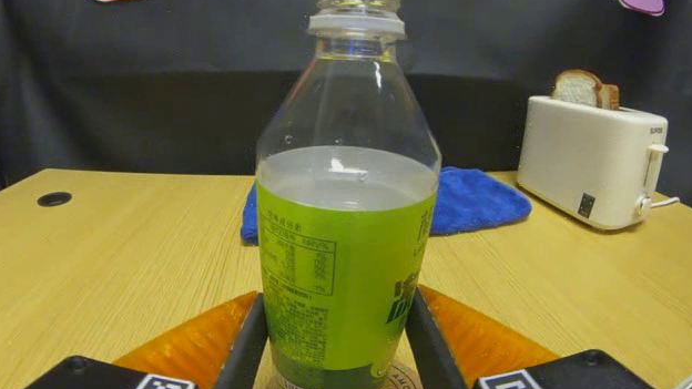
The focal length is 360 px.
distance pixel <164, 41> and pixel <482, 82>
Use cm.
48 cm

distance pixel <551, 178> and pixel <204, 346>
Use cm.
45 cm

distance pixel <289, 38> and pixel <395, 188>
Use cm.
43 cm

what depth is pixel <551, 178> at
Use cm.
41 cm

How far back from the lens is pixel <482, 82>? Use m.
0.48 m

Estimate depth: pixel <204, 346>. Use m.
0.10 m

